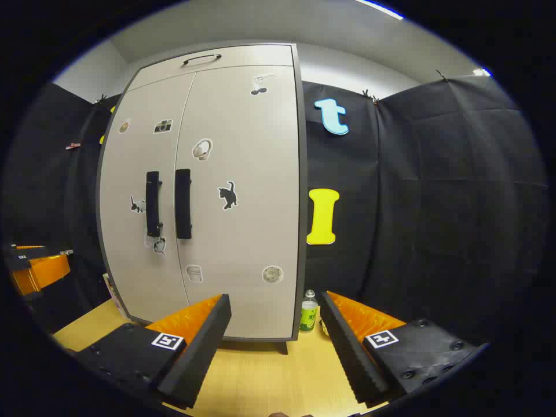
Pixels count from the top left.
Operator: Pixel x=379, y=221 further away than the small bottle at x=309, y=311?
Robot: yes
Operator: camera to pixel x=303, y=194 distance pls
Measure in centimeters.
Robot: around 35.4 centimeters
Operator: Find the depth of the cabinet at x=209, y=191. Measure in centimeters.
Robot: around 34.4 centimeters
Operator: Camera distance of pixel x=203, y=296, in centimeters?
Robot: around 35.7 centimeters
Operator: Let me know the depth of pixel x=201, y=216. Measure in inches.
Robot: around 13.6 inches
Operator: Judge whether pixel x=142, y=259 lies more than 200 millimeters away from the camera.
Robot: yes
